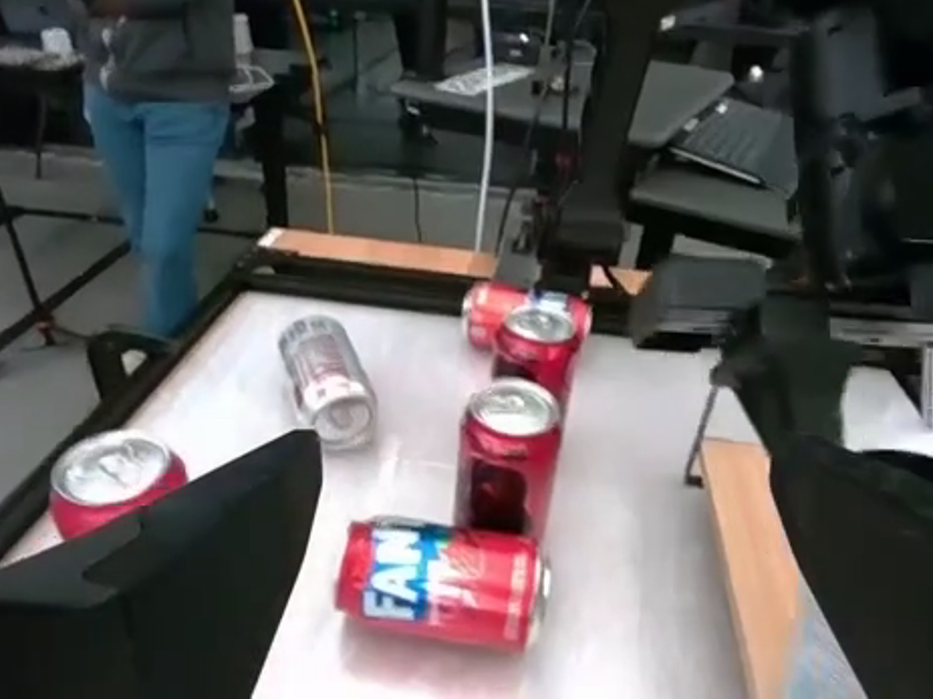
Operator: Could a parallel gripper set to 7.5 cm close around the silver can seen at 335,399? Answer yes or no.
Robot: Yes
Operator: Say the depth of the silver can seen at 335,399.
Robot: It's 50.1 cm away.
